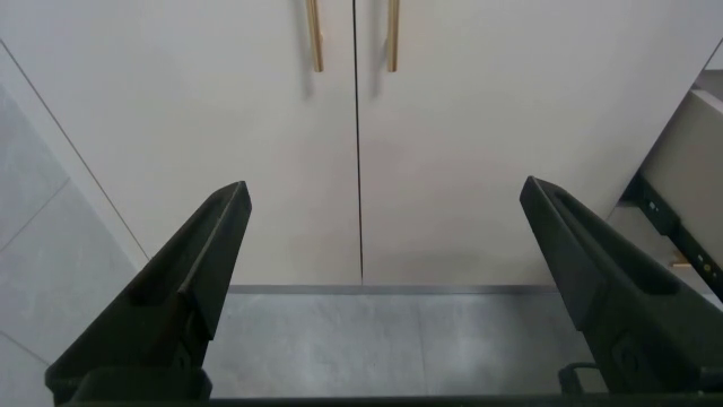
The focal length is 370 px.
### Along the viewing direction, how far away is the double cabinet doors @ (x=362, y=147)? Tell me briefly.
433 millimeters from the camera.

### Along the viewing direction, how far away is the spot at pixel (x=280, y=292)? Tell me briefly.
740 millimeters from the camera.

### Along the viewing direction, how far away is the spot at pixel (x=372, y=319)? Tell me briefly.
700 millimeters from the camera.

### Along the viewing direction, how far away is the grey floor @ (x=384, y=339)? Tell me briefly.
678 millimeters from the camera.

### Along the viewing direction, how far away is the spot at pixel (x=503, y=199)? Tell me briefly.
498 millimeters from the camera.

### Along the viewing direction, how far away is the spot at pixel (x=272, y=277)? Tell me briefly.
603 millimeters from the camera.

